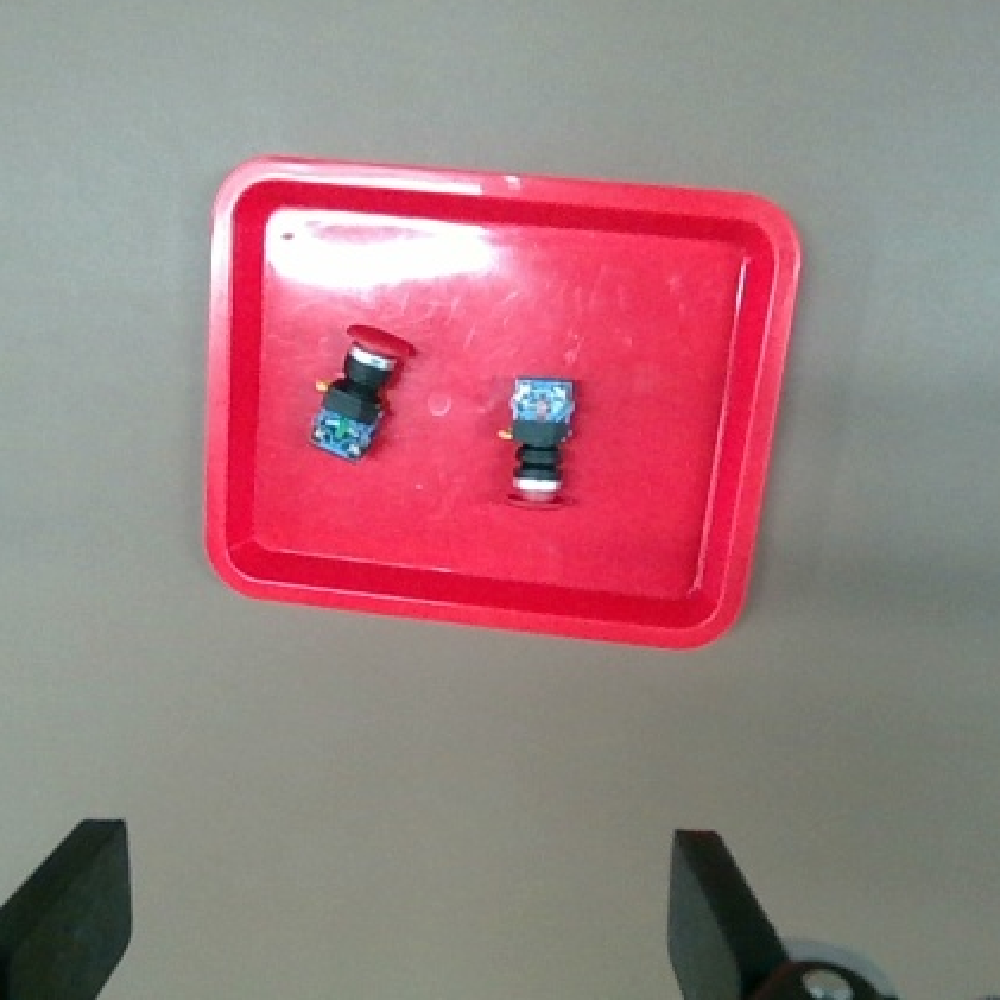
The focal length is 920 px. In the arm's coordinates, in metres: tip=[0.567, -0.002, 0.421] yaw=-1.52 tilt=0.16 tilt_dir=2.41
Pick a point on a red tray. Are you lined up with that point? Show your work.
Red tray: at (500, 609)
Spot straight below the gripper: (515, 506)
Offset right in the picture: about -0.010 m
Offset up in the picture: about -0.066 m
Picture right, in the arm's axes = (cos(yaw), sin(yaw)) = (cos(-1.52), sin(-1.52)) = (0.051, -0.999)
Picture up, in the arm's axes = (-sin(yaw), cos(yaw)) = (0.999, 0.051)
Move = offset right * picture right + offset up * picture up = -0.010 * (0.051, -0.999) + (-0.066) * (0.999, 0.051) = (-0.066, 0.007) m
New position = tip + move = (0.567, -0.002) + (-0.066, 0.007) = (0.501, 0.005) m
Distance to move = sqrt((-0.066)^2 + 0.007^2) = 0.066 m
Lined up (within 0.02 m)? 0.066 >= 0.02, so no
